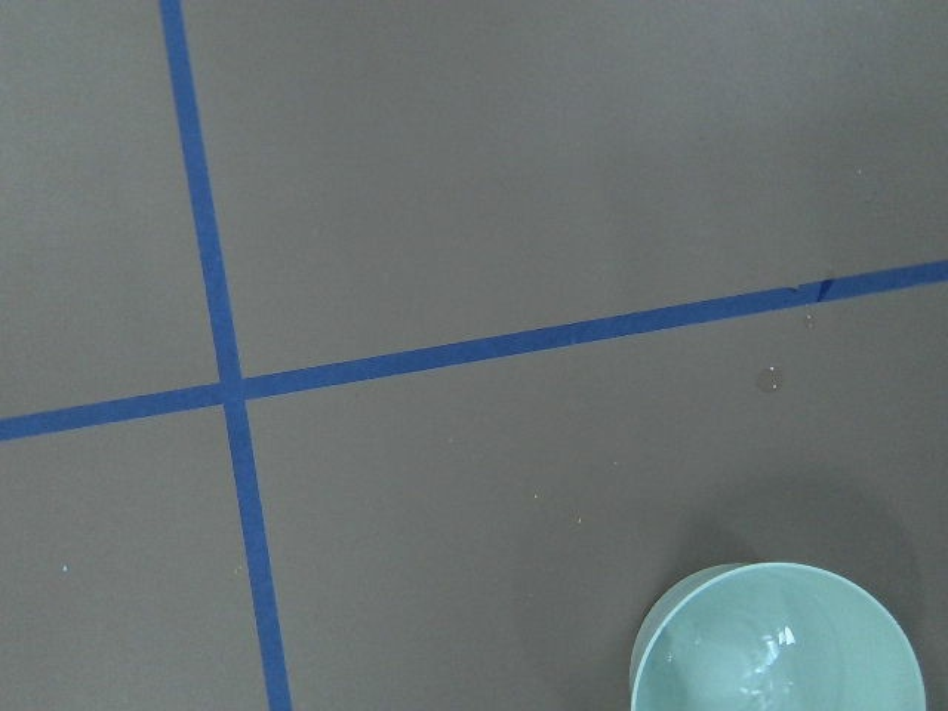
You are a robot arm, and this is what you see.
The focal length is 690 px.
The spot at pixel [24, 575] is 0 mm above the tabletop.
